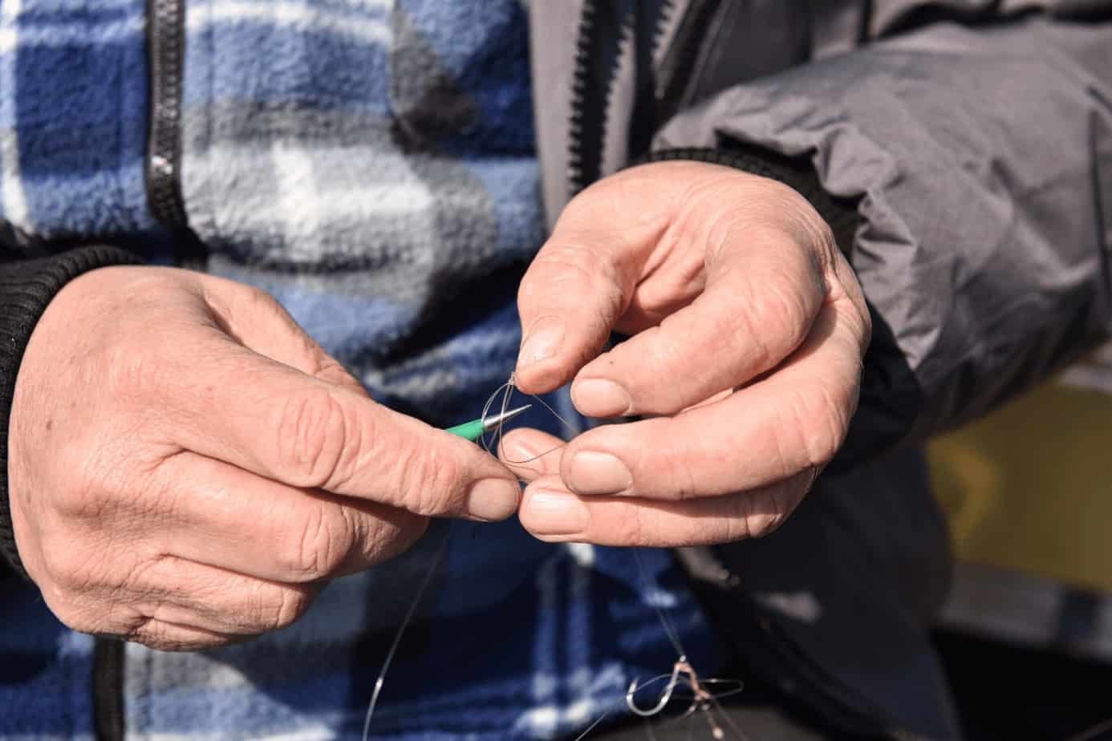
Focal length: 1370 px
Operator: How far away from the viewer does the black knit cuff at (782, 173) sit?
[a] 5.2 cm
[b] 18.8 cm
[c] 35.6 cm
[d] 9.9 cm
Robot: c
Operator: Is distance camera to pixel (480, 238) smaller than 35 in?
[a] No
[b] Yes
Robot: b
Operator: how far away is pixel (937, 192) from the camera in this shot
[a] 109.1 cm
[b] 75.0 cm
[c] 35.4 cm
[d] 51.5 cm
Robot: c
